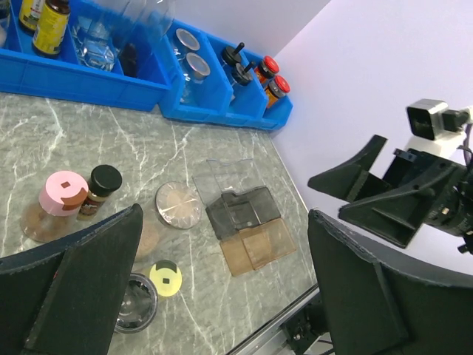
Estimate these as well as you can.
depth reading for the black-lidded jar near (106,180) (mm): 383
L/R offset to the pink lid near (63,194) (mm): 197 left
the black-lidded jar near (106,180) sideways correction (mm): 168 left
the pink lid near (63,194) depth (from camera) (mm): 335
